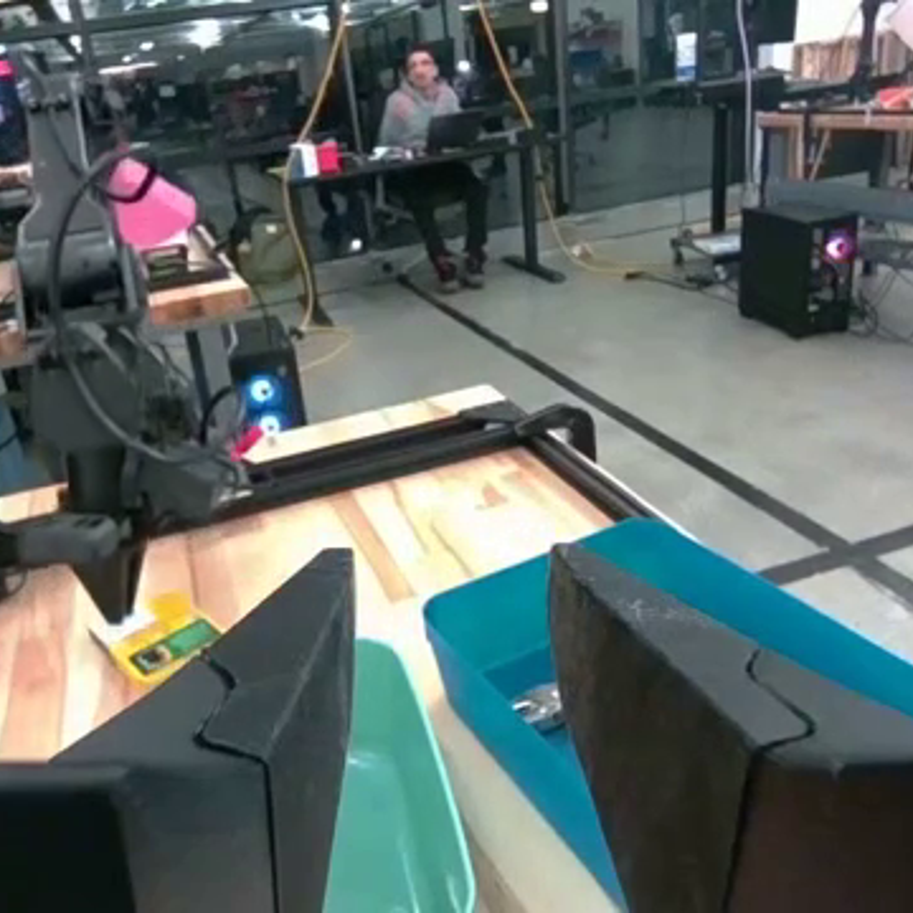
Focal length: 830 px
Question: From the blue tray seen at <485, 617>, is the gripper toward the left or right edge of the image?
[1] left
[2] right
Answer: 1

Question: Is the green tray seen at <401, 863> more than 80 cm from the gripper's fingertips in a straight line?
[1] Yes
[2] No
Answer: 2

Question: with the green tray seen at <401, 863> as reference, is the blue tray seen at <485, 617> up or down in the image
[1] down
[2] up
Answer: 2

